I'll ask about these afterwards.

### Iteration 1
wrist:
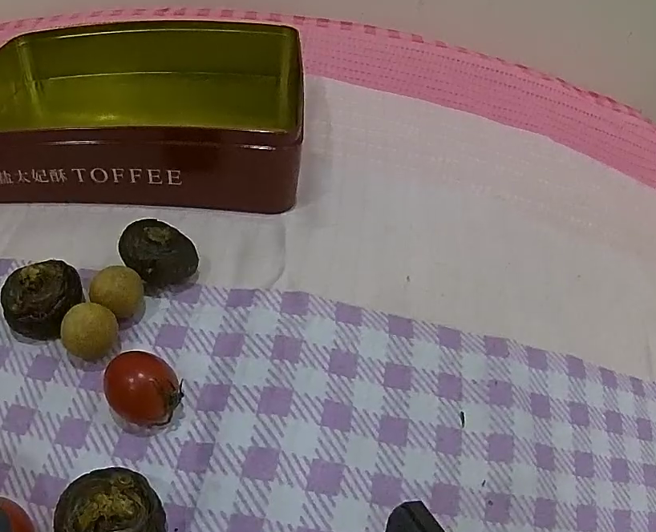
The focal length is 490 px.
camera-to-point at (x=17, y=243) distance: 0.229 m.
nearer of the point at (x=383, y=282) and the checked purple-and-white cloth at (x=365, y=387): The checked purple-and-white cloth at (x=365, y=387).
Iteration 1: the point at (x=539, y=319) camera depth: 0.256 m.

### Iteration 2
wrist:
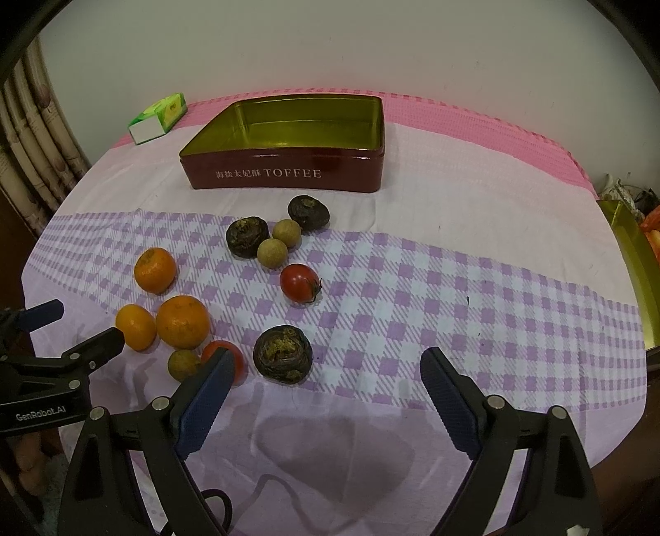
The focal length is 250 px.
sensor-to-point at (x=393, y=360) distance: 0.167 m.
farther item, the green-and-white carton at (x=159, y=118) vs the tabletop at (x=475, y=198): The green-and-white carton.

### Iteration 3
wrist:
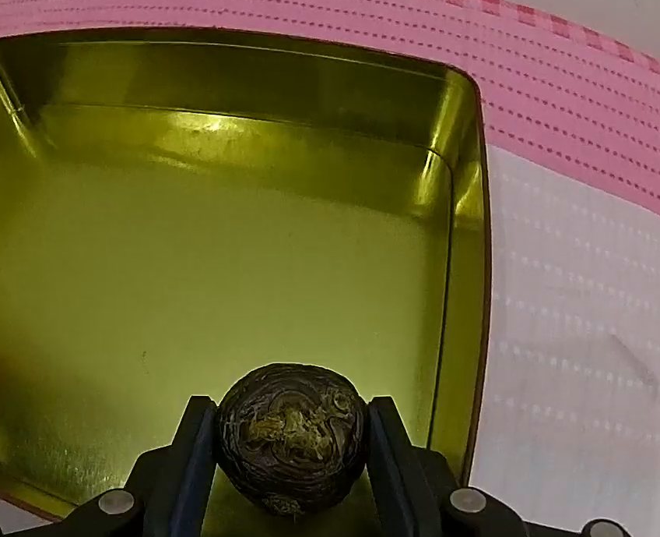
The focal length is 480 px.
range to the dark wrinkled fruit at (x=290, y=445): 0.099 m.
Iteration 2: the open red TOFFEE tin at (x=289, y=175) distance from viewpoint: 0.244 m.

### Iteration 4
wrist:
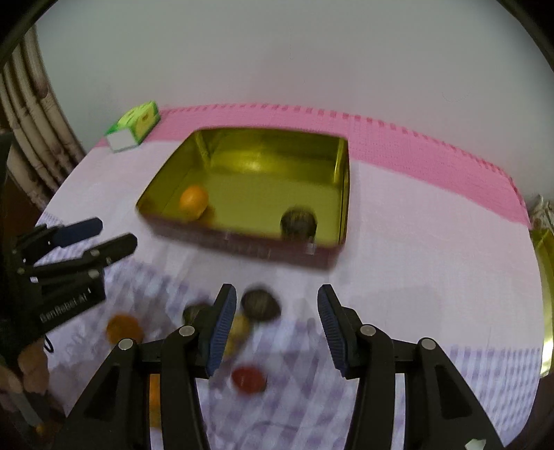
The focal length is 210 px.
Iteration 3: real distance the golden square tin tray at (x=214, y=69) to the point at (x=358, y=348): 0.130 m.
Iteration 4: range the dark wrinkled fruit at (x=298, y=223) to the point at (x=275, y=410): 0.185 m.

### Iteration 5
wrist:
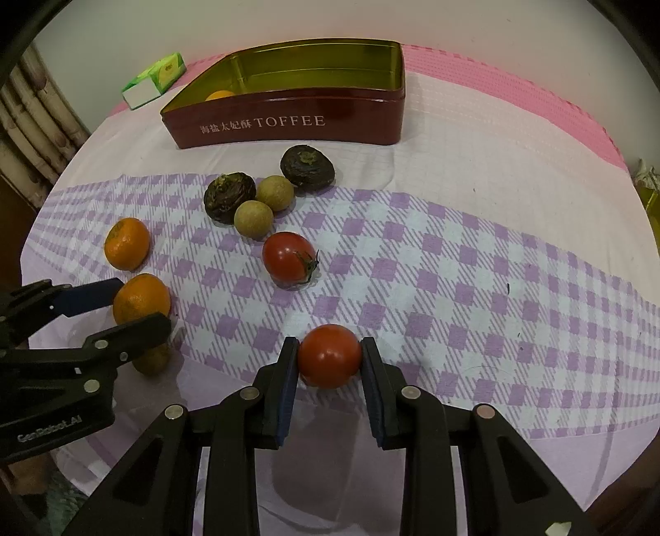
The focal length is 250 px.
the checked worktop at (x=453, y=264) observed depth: 0.140 m.
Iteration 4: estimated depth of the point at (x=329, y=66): 0.324 m.
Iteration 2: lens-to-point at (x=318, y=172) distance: 0.236 m.
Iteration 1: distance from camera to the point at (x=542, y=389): 0.225 m.
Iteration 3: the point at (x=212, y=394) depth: 0.151 m.
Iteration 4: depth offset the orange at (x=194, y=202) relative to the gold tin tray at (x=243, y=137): -0.064 m.
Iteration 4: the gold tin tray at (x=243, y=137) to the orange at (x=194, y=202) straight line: 0.133 m.
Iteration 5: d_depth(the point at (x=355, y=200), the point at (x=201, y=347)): 0.026 m.
